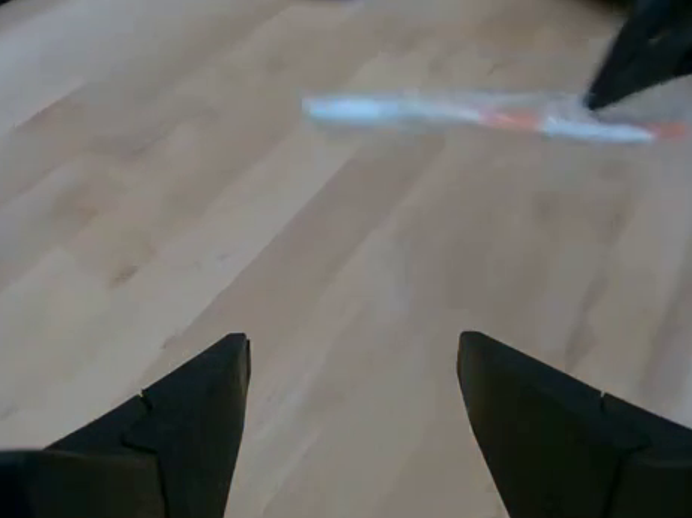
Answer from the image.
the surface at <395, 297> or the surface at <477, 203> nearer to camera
The surface at <395, 297>, I think.
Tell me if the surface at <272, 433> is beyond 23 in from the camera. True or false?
false
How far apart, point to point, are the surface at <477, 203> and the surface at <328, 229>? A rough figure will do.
Somewhere around 4 in.
